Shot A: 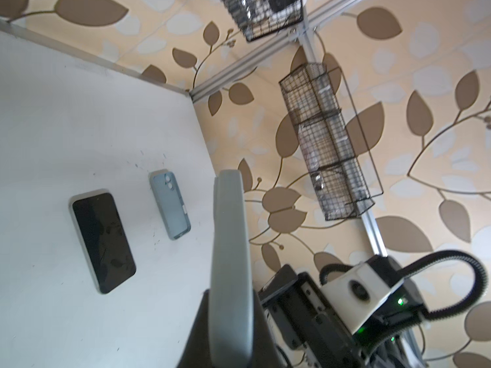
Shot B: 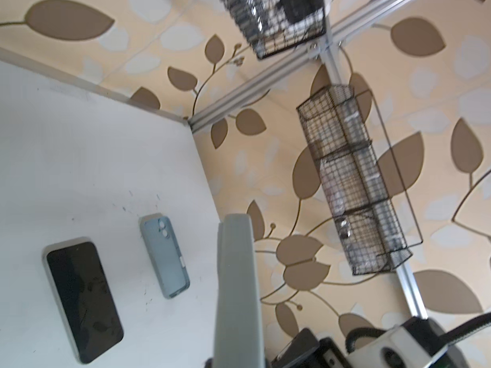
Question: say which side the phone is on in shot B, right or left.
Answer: Left

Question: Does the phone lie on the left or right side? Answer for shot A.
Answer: Left

